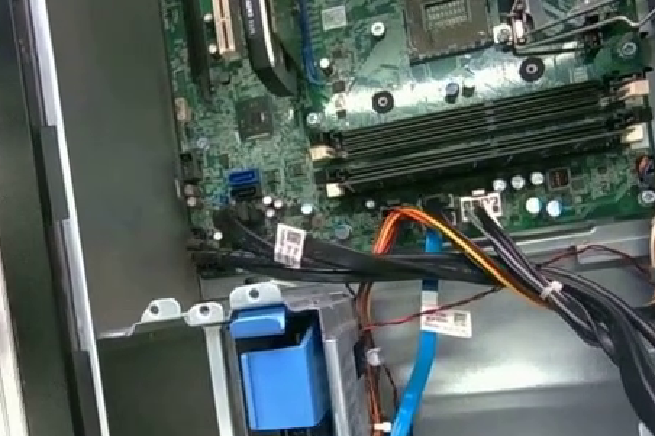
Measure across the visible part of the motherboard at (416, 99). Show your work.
True size ≈ 24.6 cm
Endpoints: (174, 99), (648, 99)
Size in pixels = 648 - 174 = 474 px
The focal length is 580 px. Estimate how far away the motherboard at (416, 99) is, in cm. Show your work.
Depth = focal length · true size / size in pixels = 580 · 24.6 / 474 = 30.1 cm
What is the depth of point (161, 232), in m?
0.285
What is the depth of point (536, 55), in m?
0.288
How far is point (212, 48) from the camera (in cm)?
32.2
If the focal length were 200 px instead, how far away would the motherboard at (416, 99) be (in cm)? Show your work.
Depth = focal length · true size / size in pixels = 200 · 24.6 / 474 = 10.4 cm
